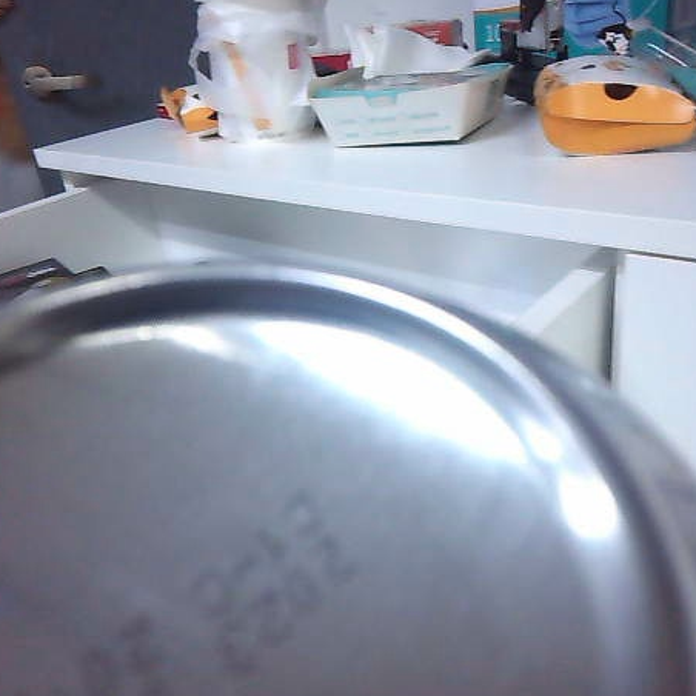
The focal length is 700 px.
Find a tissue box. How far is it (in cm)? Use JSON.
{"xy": [413, 108], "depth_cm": 50.6}
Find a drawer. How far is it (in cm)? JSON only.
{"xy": [547, 287], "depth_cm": 41.1}
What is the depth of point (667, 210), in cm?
34.6
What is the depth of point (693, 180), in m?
0.380
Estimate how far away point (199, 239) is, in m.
0.652
